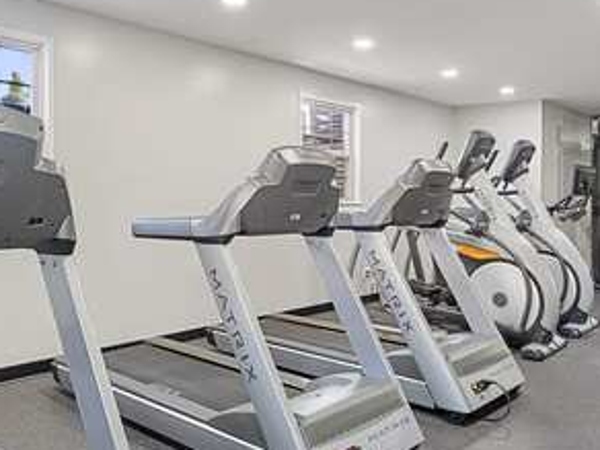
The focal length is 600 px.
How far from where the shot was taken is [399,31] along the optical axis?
182 inches

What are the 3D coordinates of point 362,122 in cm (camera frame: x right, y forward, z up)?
(70, 668, 116)

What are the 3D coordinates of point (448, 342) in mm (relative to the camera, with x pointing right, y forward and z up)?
(891, 3648, -694)

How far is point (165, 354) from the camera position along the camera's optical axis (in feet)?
13.7

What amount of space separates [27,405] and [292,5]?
297cm

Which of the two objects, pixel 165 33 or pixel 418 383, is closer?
pixel 418 383

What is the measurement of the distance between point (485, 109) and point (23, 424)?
665 cm

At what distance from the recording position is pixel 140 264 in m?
4.54

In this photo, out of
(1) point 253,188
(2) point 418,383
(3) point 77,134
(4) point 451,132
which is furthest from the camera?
(4) point 451,132

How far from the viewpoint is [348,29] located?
4.58 metres

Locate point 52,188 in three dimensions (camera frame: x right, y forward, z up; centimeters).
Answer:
(-67, 162, 10)

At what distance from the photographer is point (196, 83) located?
4919mm

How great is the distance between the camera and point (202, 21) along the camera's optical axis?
437 centimetres

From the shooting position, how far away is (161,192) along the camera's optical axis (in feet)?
15.3

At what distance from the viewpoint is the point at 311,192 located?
249cm

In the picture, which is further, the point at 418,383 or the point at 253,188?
the point at 418,383

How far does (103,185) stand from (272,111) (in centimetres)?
192

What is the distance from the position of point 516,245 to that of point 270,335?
2.04 meters

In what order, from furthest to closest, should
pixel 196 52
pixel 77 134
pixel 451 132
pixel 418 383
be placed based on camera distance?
pixel 451 132, pixel 196 52, pixel 77 134, pixel 418 383

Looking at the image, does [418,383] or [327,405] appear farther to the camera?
[418,383]

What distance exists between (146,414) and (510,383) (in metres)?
2.03

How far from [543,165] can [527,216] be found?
99.3 inches

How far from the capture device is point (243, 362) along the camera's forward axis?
245cm
